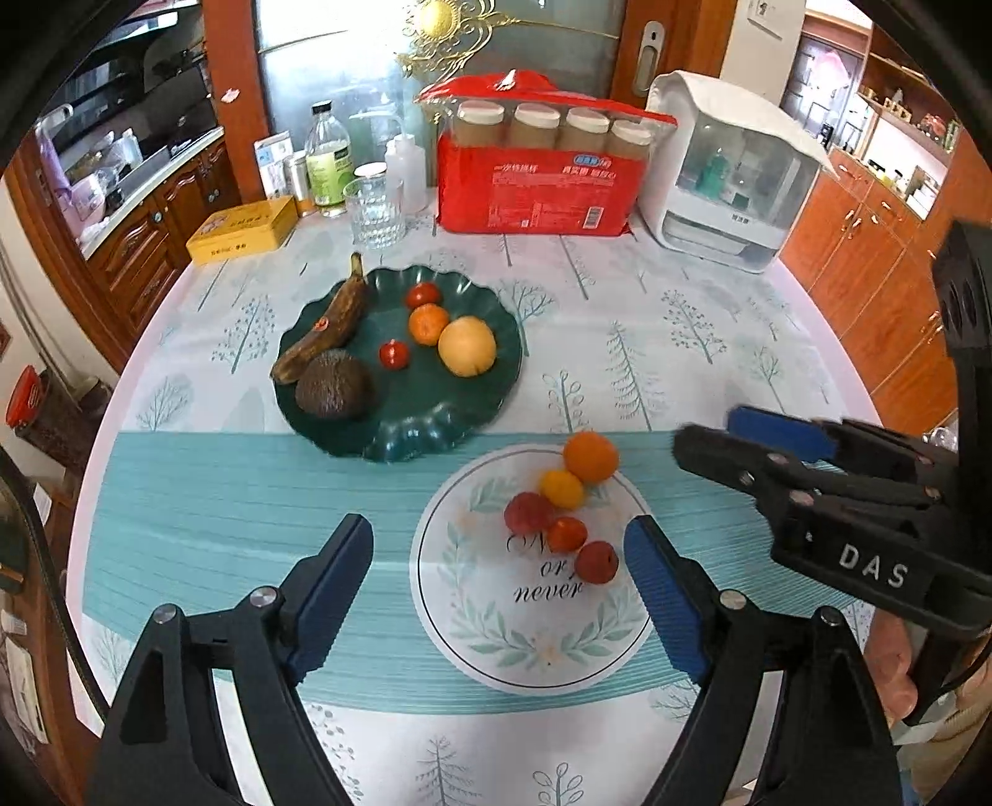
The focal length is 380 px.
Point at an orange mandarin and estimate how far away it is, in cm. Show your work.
Pixel: (589, 457)
Edge pixels: (568, 438), (612, 475)
Apparent span = sqrt((612 - 568)**2 + (475 - 438)**2) = 57 px
Physical span ~ 4.5 cm
Distance = focal length * physical span / apparent span = 380 * 4.5 / 57 = 30.0 cm
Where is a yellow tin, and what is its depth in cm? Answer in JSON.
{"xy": [242, 230], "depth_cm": 42.7}
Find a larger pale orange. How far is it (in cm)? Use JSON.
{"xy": [467, 346], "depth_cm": 32.2}
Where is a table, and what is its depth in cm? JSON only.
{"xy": [682, 323], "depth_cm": 42.6}
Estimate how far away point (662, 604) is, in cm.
8.5
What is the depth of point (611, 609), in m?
0.256
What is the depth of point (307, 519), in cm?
27.6
